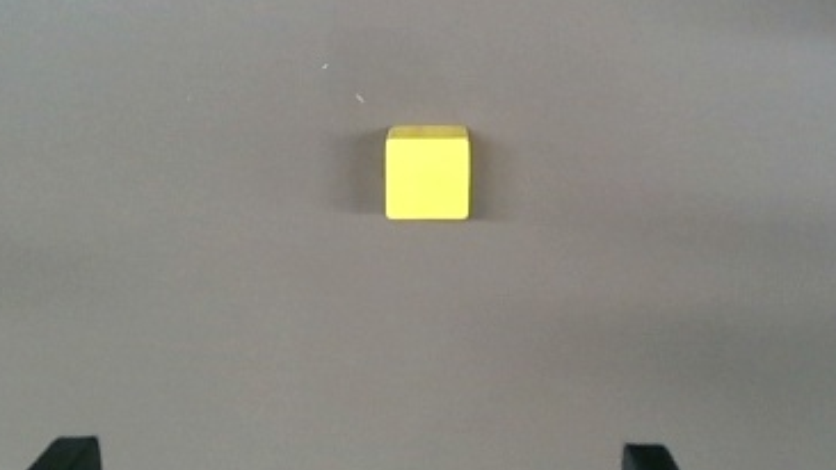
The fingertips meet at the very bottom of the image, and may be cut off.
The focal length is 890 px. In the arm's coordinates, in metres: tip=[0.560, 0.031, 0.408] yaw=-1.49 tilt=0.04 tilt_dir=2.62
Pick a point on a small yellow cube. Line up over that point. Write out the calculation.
Small yellow cube: at (425, 154)
Going straight down, the gripper lands at: (416, 158)
Error right in the picture: about 0.005 m
Error up in the picture: about 0.003 m
Picture right, in the arm's axes = (cos(yaw), sin(yaw)) = (cos(-1.49), sin(-1.49)) = (0.081, -0.997)
Picture up, in the arm's axes = (-sin(yaw), cos(yaw)) = (0.997, 0.081)
Move = error right * picture right + error up * picture up = 0.005 * (0.081, -0.997) + 0.003 * (0.997, 0.081) = (0.003, -0.005) m
Target = tip + move = (0.560, 0.031) + (0.003, -0.005) = (0.563, 0.026) m
Length of the move = sqrt(0.003^2 + (-0.005)^2) = 0.006 m
Lined up before the move (within 0.02 m)? 0.006 < 0.02, so yes
